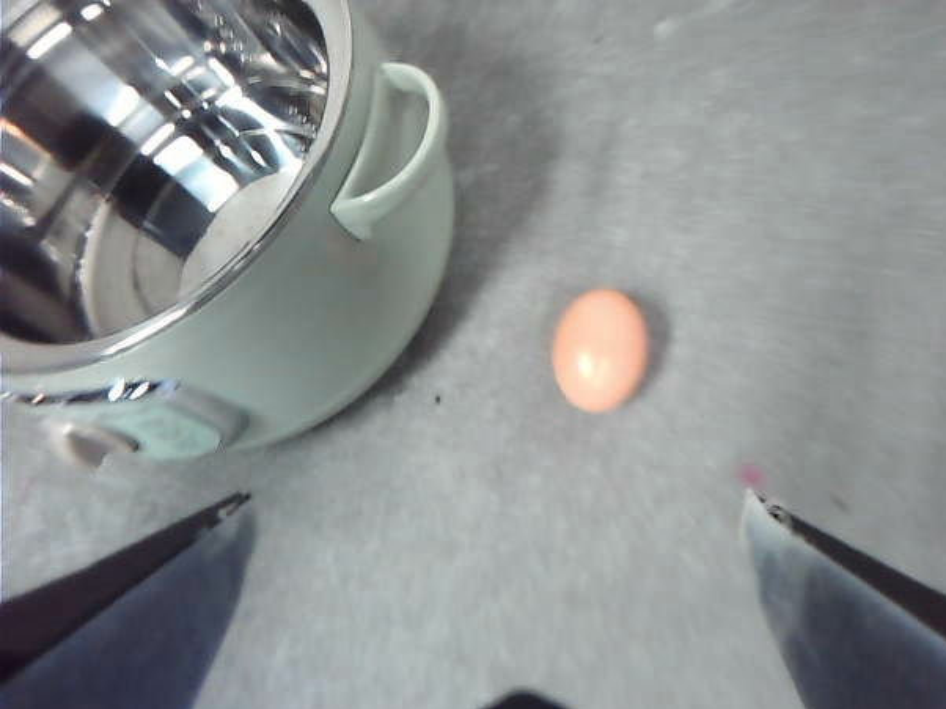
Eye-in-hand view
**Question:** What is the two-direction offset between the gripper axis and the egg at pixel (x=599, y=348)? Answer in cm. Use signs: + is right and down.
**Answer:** +4, +3

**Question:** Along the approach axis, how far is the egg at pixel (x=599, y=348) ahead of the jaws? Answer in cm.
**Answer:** 19

